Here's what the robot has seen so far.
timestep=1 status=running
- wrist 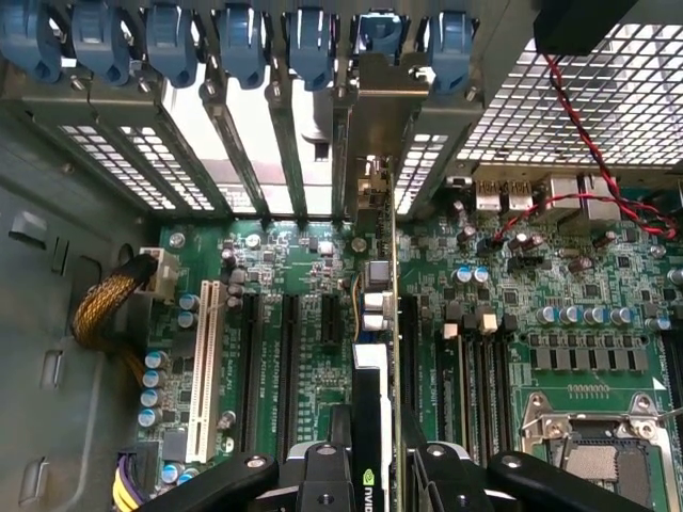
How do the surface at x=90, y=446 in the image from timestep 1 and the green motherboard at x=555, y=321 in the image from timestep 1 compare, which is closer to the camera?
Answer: surface at x=90, y=446 in the image from timestep 1
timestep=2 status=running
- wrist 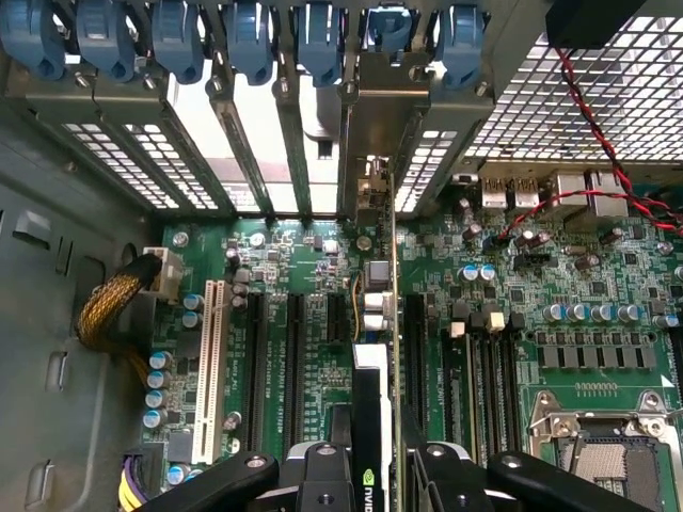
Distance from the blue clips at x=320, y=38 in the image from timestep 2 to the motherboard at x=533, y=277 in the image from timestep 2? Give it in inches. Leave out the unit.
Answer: 6.9
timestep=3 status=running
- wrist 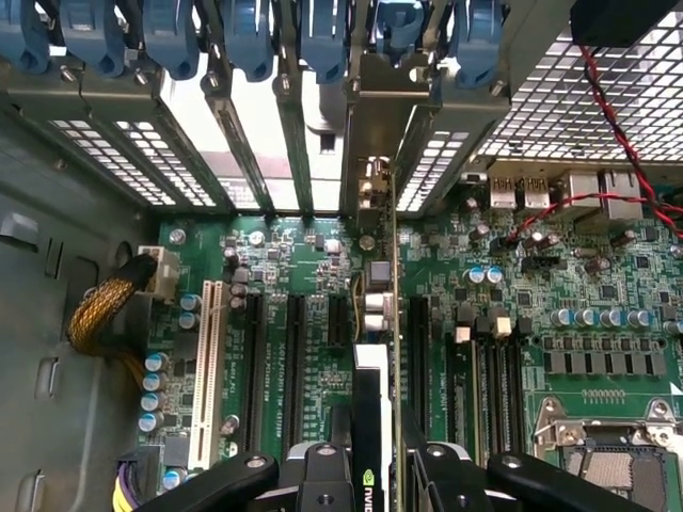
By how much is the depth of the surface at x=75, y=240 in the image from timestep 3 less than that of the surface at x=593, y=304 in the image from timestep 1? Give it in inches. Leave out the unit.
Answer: 2.6
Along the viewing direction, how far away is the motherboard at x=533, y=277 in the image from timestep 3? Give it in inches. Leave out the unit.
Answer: 8.7
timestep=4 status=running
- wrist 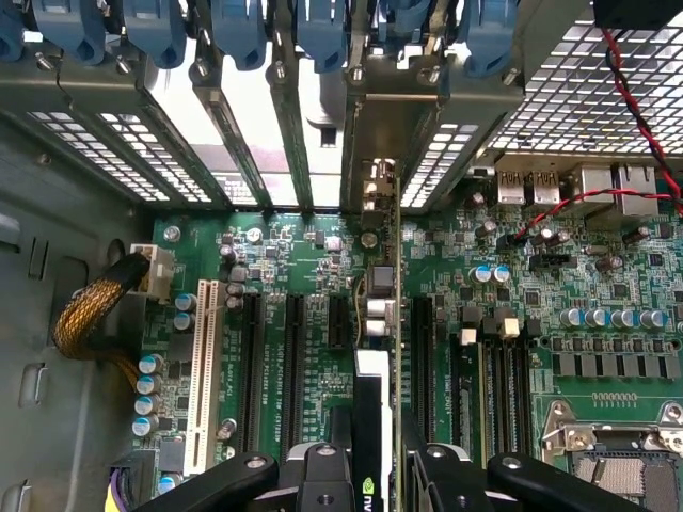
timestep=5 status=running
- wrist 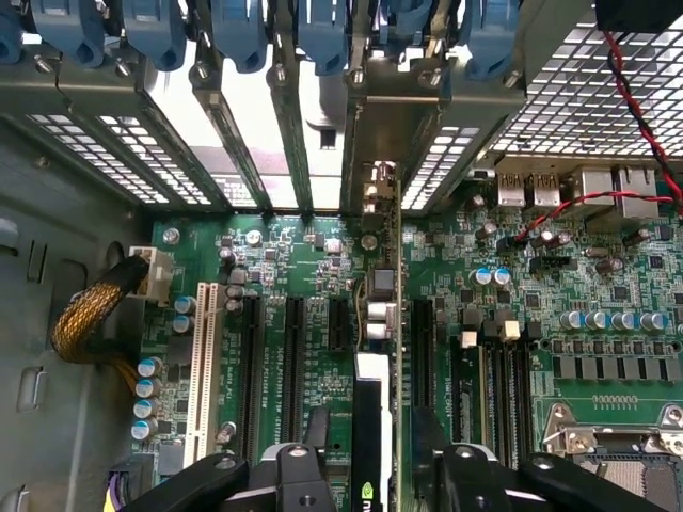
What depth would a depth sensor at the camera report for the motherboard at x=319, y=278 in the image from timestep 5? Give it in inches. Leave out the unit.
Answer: 8.3
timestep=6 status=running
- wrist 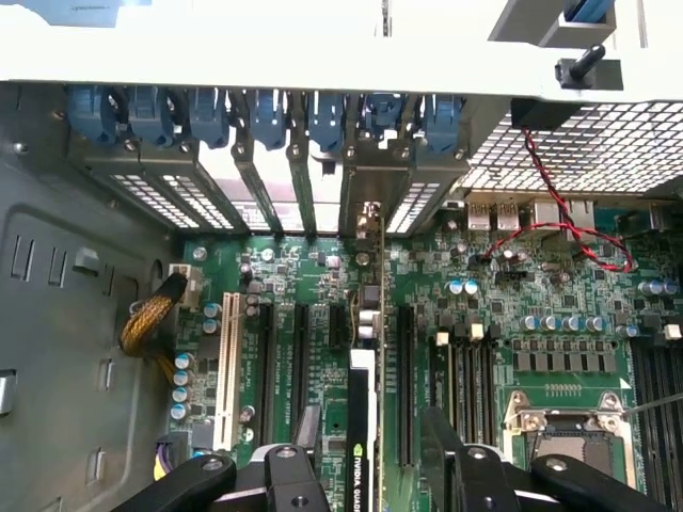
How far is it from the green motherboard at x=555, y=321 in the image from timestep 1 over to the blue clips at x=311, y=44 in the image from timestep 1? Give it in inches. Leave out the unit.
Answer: 7.5
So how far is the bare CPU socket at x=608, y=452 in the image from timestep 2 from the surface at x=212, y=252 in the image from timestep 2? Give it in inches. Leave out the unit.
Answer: 9.0
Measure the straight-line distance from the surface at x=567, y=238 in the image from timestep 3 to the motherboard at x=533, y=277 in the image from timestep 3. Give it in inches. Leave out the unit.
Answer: 1.2
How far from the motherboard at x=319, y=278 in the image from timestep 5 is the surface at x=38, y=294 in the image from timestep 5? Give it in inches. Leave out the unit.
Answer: 4.5
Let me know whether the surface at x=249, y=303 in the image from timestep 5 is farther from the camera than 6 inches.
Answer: Yes
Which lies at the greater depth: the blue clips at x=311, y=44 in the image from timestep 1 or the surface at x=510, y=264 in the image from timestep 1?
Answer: surface at x=510, y=264 in the image from timestep 1
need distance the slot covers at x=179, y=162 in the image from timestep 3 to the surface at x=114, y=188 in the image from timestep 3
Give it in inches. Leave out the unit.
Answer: 1.8
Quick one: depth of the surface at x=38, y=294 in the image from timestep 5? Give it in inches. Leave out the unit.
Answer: 5.6
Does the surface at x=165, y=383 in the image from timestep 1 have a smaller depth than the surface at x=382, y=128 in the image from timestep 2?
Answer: No
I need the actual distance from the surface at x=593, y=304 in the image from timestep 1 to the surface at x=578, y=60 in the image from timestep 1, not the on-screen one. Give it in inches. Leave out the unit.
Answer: 5.6
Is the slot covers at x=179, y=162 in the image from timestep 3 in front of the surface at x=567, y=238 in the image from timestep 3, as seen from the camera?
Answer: Yes
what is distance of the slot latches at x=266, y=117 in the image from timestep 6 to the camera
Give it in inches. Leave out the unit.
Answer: 5.5
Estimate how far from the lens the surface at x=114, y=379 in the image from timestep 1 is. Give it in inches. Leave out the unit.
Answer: 7.8
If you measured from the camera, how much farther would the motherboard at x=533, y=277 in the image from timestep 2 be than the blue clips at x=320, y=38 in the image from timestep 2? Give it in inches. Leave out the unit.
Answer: 4.6
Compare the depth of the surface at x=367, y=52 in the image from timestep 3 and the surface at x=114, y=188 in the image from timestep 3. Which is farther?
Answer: surface at x=114, y=188 in the image from timestep 3
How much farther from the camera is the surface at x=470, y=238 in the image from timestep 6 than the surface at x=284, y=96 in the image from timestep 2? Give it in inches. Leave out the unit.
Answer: 5.2
